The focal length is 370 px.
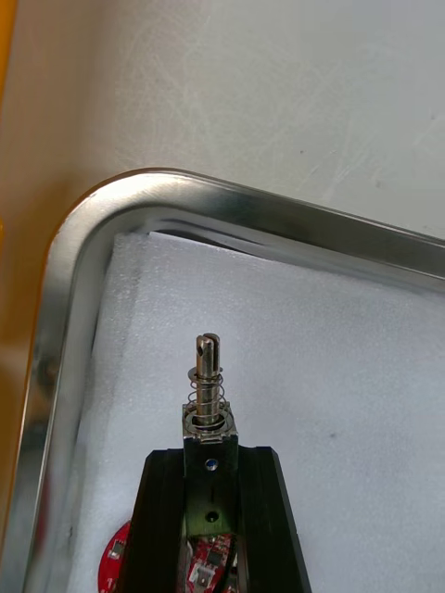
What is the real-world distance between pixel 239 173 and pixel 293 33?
51 millimetres

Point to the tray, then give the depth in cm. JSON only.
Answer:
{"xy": [279, 206], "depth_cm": 11.0}

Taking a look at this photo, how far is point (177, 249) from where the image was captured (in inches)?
5.46

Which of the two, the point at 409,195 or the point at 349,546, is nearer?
the point at 409,195

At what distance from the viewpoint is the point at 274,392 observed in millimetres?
152

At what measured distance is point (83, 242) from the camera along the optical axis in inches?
4.48

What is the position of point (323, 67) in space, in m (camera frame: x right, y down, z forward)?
(0.039, -0.080, 0.130)

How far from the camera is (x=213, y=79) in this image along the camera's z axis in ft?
0.430

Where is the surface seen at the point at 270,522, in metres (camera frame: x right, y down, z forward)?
(0.012, 0.050, 0.077)

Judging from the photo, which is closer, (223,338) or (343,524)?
(223,338)

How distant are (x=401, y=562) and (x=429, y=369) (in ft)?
0.327

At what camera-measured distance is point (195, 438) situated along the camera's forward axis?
92mm

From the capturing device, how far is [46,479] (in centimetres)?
13.6

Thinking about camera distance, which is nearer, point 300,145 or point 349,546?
point 300,145

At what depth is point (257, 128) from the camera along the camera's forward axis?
0.135 m

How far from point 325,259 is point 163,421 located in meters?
0.094

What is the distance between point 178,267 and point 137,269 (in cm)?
1.6

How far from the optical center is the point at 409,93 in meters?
0.132
